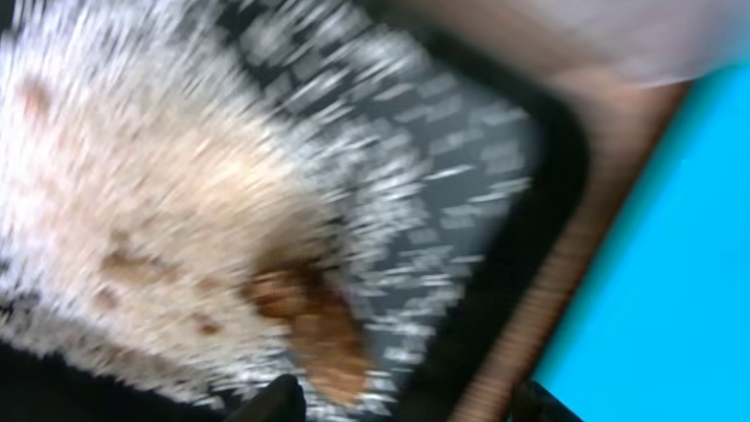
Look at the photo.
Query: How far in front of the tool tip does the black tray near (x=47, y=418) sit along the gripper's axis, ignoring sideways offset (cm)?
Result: 5.2
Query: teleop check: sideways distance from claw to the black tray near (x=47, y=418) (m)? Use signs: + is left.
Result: +0.134
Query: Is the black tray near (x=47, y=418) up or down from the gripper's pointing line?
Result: down
